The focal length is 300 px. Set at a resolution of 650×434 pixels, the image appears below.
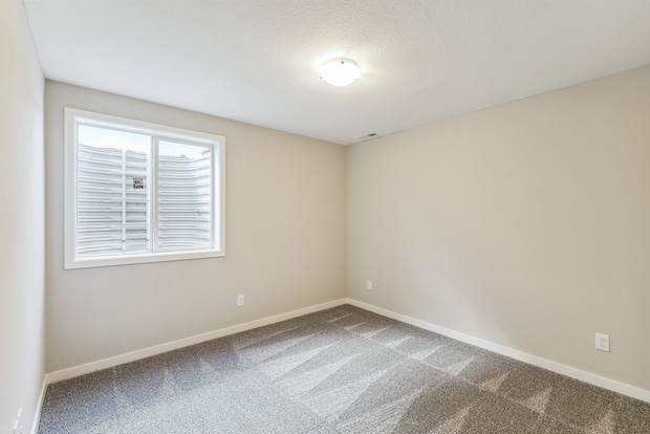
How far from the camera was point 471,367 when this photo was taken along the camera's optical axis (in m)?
2.64

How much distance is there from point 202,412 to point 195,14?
248 cm

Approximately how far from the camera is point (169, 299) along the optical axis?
9.74ft

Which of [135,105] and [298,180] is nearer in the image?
[135,105]

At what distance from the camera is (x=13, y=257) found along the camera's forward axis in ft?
4.65

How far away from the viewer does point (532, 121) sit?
2668 millimetres

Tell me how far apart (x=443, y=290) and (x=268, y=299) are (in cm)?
207

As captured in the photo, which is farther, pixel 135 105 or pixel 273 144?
pixel 273 144

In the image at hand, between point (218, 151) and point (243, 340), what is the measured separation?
6.79 feet

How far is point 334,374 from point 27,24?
10.2 ft

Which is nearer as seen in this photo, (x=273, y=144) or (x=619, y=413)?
(x=619, y=413)

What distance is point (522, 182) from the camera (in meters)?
2.74

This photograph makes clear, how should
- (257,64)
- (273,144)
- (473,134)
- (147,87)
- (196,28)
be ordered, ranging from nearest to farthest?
1. (196,28)
2. (257,64)
3. (147,87)
4. (473,134)
5. (273,144)

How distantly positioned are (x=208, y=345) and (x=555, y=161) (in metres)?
3.67

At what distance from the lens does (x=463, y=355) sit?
112 inches

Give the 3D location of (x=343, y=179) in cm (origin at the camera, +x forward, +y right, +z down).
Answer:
(451, 28, -56)

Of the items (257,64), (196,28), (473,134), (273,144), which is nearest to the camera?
(196,28)

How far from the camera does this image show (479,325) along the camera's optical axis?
3.04 m

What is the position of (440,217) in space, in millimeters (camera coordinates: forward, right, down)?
(3383, 1315, 6)

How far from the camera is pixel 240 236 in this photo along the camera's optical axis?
348 cm

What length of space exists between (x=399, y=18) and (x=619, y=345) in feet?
9.23

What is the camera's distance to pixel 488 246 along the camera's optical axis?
118 inches

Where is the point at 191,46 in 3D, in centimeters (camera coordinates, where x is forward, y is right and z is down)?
(194, -86, -110)
